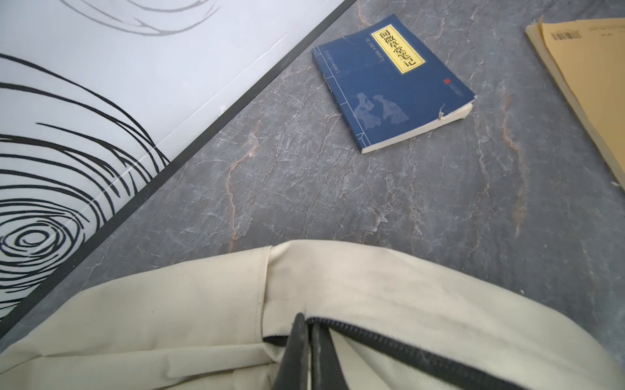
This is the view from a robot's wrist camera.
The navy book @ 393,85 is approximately 14 centimetres in width.
